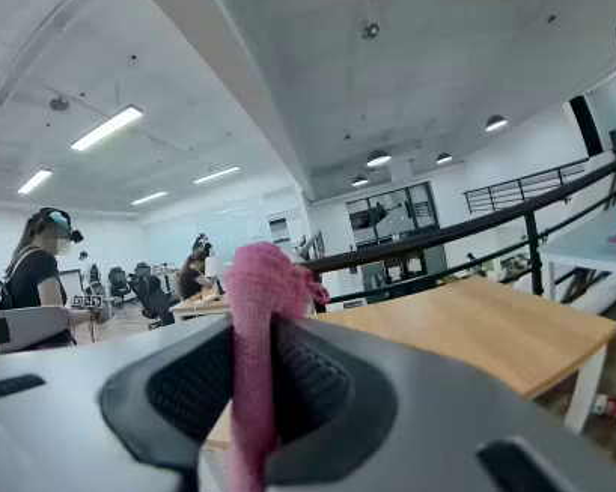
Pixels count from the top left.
Tell me by how much the surface at (83, 88) is farther from the camera than the pink cloth at (258, 286).
1) 1.48 m
2) 2.92 m
1) 1.48 m
What depth does the camera see the surface at (196, 80) at?
1) 7.95 m
2) 2.47 m
3) 4.43 m
2) 2.47 m
Checking: how far is the surface at (211, 191) from my camera right now?
1) 25.26 m
2) 15.55 m
3) 5.89 m
4) 9.57 m
3) 5.89 m
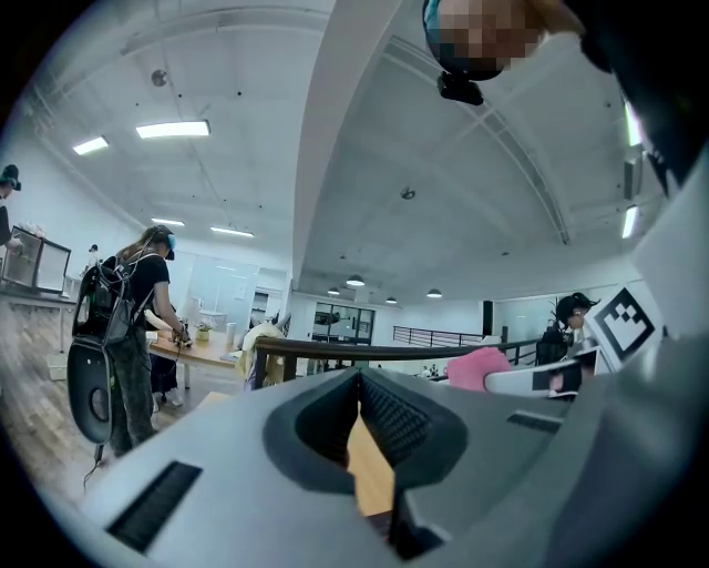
Tell me by how much the surface at (496, 215) is farther from the camera than the cloth at (483, 366).
1) 2.43 m
2) 1.36 m
1) 2.43 m
What depth does the camera see the surface at (425, 186) at?
1) 2.46 m
2) 4.26 m
1) 2.46 m
Checking: how far is the surface at (430, 199) from my camera right now?
1) 4.42 m
2) 1.64 m
3) 1.00 m
4) 2.69 m
4) 2.69 m
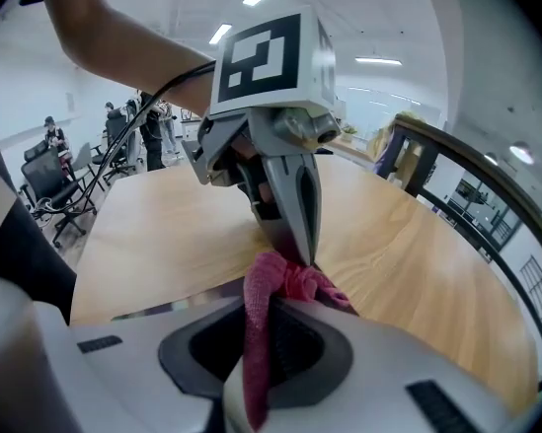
What depth does the camera see the surface at (355, 314) at?
1) 0.06 m
2) 0.03 m
3) 0.11 m
4) 0.22 m
3) 0.11 m
Checking: how far is the pink cloth at (279, 273) from my camera right now?
1) 0.11 m
2) 0.17 m
3) 0.07 m
4) 0.05 m
1) 0.11 m
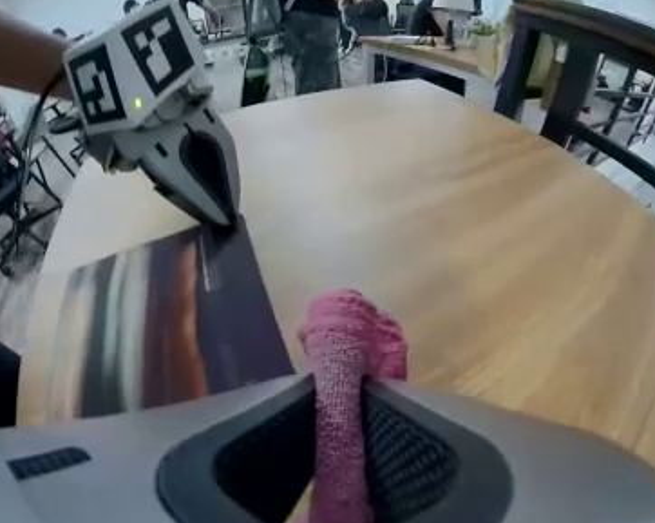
What depth does the camera see the cloth at (342, 330) at?
1) 0.06 m
2) 0.11 m
2) 0.11 m
Checking: how far is the surface at (230, 152) from my camera right now?
1) 0.14 m
2) 0.25 m
2) 0.25 m
